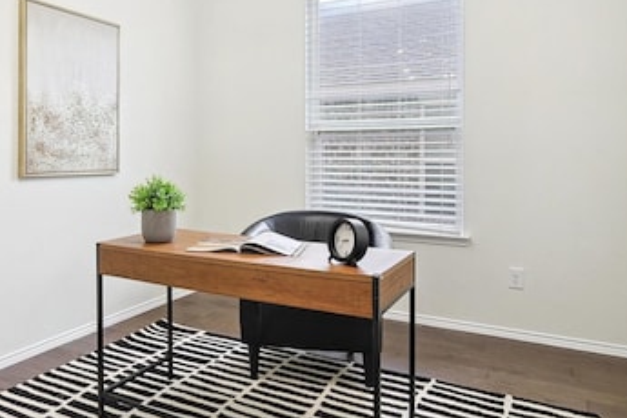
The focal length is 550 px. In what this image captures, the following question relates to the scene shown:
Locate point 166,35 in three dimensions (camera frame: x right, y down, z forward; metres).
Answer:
(-1.15, -1.35, 4.10)

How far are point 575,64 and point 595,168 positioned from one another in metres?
0.61

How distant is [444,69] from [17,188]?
2748mm

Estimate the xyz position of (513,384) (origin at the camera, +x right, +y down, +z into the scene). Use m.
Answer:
(0.98, 0.86, 3.05)

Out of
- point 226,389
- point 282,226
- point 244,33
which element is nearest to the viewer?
point 226,389

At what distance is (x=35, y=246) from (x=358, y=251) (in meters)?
2.12

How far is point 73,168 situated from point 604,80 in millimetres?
3183

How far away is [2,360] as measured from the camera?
2957 mm

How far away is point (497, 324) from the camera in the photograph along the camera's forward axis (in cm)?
375

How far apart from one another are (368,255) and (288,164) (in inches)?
84.2

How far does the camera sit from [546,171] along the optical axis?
3518 mm

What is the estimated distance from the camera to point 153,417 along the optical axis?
2483 mm

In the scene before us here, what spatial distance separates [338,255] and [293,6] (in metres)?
2.67

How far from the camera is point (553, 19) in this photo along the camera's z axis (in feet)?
11.1

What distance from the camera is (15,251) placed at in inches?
118

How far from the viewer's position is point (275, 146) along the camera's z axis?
13.9 feet

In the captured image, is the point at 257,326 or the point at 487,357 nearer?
the point at 257,326

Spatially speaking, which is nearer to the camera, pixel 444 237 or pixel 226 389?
pixel 226 389

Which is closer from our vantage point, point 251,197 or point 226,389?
point 226,389

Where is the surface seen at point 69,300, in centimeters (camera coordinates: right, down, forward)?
(-153, 57, 339)

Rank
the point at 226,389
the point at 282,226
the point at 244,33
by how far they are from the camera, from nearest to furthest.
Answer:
the point at 226,389 → the point at 282,226 → the point at 244,33

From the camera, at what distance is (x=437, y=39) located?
3.69 meters

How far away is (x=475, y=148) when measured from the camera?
3666 millimetres
